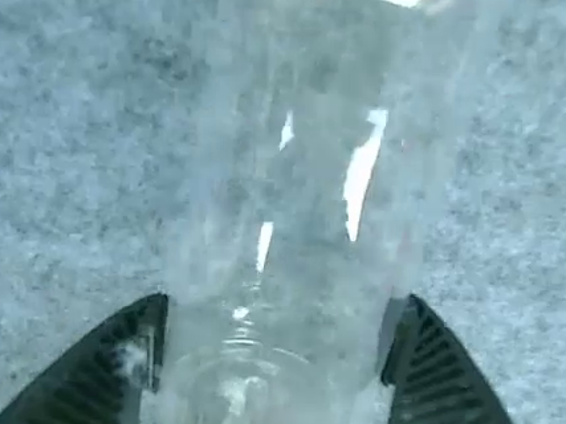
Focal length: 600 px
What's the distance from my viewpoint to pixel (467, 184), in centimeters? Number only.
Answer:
12.5
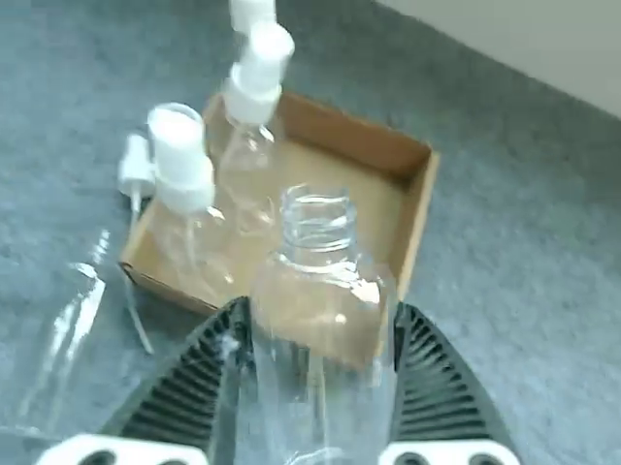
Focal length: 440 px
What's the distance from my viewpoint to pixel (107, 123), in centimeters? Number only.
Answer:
31.6
